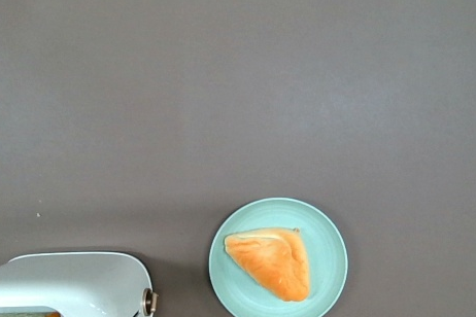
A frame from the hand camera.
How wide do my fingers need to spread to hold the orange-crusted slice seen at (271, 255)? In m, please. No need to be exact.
0.10
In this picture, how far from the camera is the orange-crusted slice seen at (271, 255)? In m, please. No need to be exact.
0.55
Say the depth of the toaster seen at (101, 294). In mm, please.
463
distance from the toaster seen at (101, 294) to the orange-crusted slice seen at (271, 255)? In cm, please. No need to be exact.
22
